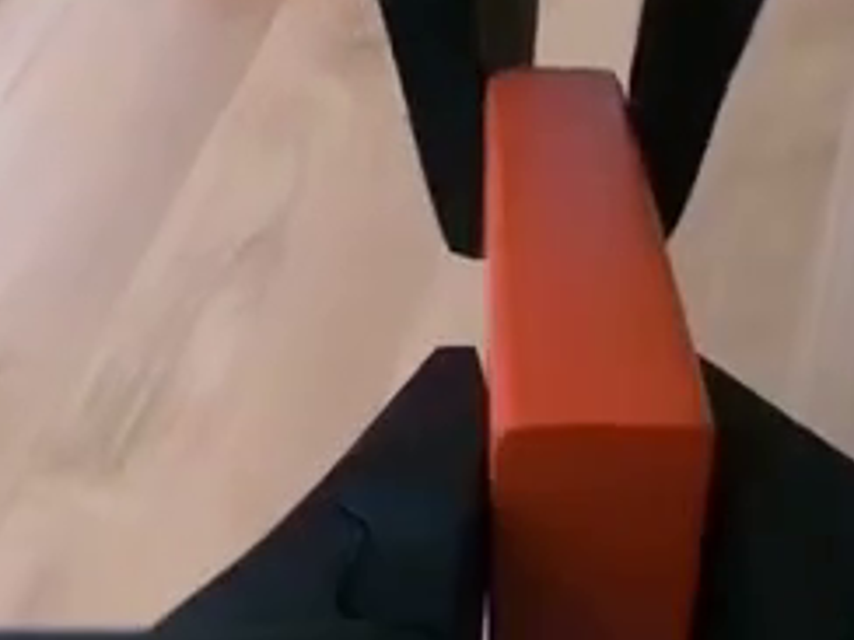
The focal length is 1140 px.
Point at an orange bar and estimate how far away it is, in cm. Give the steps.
Position in the image: (600, 459)
Opposite edges: (490, 393), (700, 389)
Size in the image = √((700 - 490)² + (393 - 389)²) = 210 px
Real size ≈ 1.5 cm
Distance from the camera = focal length × real size / size in the image = 1140 × 1.5 / 210 = 8.1 cm
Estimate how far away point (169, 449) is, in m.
0.297
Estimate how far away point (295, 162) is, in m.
0.339
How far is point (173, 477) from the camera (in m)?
0.292
